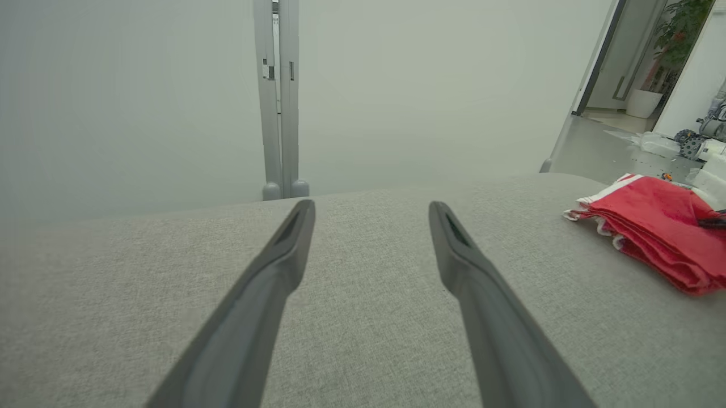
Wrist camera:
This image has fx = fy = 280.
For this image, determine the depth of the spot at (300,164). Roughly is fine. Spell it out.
six hundred fifty-four millimetres
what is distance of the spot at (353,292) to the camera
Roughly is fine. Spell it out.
two hundred twelve millimetres
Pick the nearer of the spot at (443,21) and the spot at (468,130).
the spot at (443,21)
